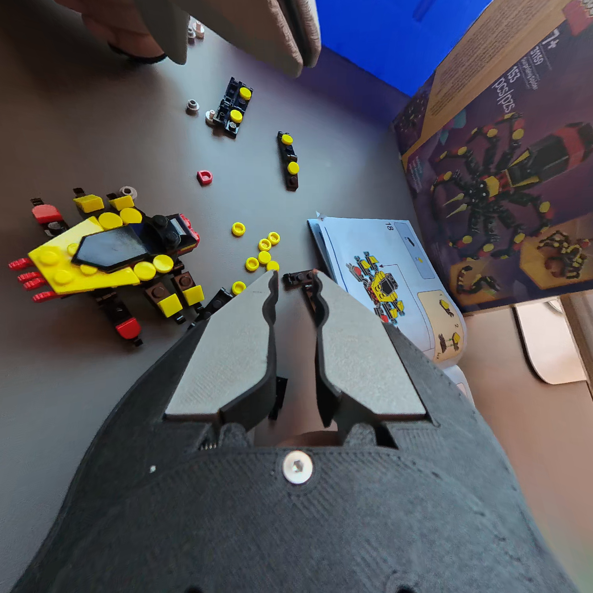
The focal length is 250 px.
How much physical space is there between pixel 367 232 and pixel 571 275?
4.62 inches

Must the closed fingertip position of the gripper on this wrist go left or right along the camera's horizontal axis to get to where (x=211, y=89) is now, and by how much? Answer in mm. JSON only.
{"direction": "left", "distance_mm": 59}

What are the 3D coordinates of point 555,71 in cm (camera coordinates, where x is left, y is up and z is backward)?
(-14.5, 12.6, -13.9)

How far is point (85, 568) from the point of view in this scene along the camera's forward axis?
3.8cm

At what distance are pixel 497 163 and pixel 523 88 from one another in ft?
0.13

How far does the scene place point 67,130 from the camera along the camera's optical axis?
131mm

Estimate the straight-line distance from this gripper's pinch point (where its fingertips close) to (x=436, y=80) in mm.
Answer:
206

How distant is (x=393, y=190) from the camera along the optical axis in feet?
0.73

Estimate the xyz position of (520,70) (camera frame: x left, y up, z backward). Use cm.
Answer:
(-13.8, 13.9, -15.3)

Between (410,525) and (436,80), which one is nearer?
(410,525)

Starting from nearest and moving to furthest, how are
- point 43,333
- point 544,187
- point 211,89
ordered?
point 43,333
point 544,187
point 211,89

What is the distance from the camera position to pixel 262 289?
4.48 inches

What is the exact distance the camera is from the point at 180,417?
6.3cm

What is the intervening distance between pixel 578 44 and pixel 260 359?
226 mm

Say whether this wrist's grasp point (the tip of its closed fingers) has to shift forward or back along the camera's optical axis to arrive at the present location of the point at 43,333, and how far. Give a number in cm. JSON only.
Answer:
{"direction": "back", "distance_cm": 4.6}

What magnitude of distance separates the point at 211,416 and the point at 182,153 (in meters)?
0.16

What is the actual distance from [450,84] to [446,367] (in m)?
0.22

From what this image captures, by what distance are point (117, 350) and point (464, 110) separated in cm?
27.2

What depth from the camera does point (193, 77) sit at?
0.17 metres

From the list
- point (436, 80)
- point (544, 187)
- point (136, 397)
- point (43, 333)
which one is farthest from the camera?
point (436, 80)

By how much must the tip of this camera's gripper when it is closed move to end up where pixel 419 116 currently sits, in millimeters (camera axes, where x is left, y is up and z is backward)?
(-109, 144, -67)

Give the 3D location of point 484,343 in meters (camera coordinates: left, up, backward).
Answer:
(-0.167, -0.041, -0.220)

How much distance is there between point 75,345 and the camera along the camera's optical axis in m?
0.11

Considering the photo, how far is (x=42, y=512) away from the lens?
3.70 inches

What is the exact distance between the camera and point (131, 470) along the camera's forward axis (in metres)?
0.05

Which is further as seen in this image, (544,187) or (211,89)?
(211,89)
